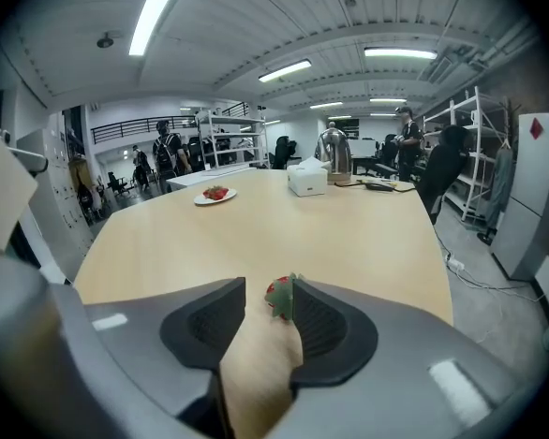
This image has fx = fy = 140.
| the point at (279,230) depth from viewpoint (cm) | 26.0 |
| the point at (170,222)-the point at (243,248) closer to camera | point at (243,248) |
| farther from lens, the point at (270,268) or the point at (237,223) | point at (237,223) |
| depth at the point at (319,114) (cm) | 431.2 |
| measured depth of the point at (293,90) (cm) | 325.1 |
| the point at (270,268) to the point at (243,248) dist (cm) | 6.3 |
